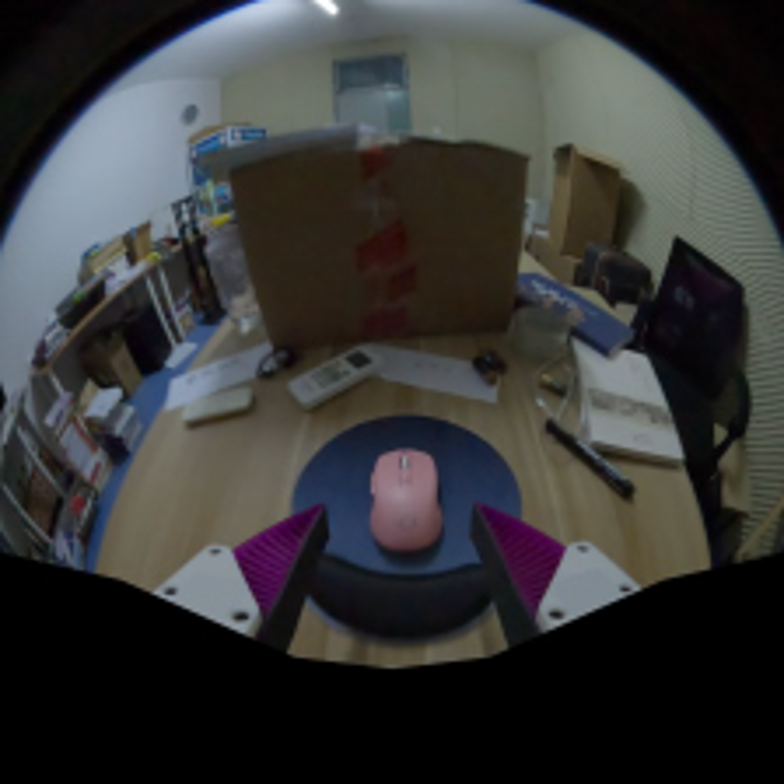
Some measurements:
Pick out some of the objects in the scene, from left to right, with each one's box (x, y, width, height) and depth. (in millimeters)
- white paper sheet: [164, 343, 109, 67], 462 mm
- white remote control: [182, 385, 70, 39], 393 mm
- cardboard box: [231, 130, 297, 220], 378 mm
- white remote control: [287, 346, 95, 64], 429 mm
- dark blue mouse pad: [294, 416, 228, 162], 304 mm
- pink computer mouse: [371, 448, 70, 105], 268 mm
- white paper sheet: [371, 343, 126, 59], 440 mm
- clear plastic cup: [511, 304, 59, 60], 422 mm
- blue book: [518, 273, 116, 84], 459 mm
- cardboard box: [528, 231, 53, 53], 1730 mm
- black marker pen: [546, 416, 88, 84], 300 mm
- cardboard box: [550, 144, 70, 115], 1293 mm
- white book: [570, 340, 112, 126], 331 mm

